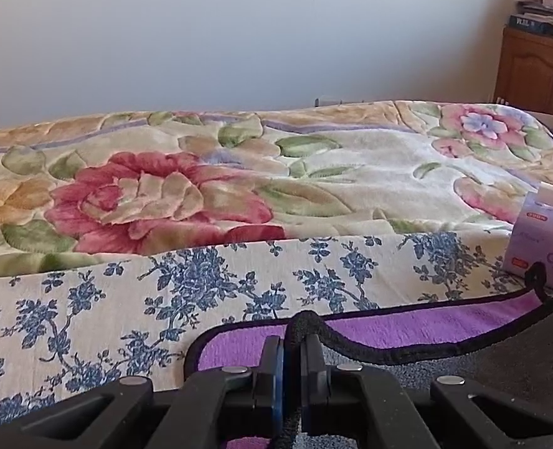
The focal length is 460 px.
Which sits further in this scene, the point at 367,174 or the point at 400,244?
the point at 367,174

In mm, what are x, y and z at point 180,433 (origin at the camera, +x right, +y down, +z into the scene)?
(-17, 35, 72)

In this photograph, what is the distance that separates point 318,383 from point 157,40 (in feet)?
4.737

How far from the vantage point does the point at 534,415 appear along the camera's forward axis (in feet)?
0.244

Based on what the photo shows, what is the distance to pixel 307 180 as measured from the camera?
0.604 meters

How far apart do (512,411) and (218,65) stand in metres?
1.482

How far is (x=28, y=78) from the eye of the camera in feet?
4.246

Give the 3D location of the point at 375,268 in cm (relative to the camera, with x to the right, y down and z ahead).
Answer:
(8.3, 3.7, 38.5)

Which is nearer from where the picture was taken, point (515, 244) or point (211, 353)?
point (211, 353)

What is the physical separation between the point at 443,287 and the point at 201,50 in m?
1.256

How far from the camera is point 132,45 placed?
1.340 meters

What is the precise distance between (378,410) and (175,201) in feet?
1.531

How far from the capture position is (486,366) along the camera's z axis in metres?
0.204

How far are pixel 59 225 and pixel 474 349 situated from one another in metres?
0.418

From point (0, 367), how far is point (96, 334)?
7.2 cm

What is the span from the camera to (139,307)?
0.325m

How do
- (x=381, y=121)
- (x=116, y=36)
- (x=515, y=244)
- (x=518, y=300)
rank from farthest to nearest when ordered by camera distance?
(x=116, y=36) → (x=381, y=121) → (x=515, y=244) → (x=518, y=300)

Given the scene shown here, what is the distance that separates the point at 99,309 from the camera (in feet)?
1.043

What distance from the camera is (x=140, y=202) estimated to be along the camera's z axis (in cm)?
52.0

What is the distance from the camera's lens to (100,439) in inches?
2.72

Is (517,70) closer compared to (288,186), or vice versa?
(288,186)

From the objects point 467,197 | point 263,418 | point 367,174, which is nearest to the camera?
point 263,418

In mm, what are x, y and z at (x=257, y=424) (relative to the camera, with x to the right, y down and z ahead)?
(-4, 43, 94)
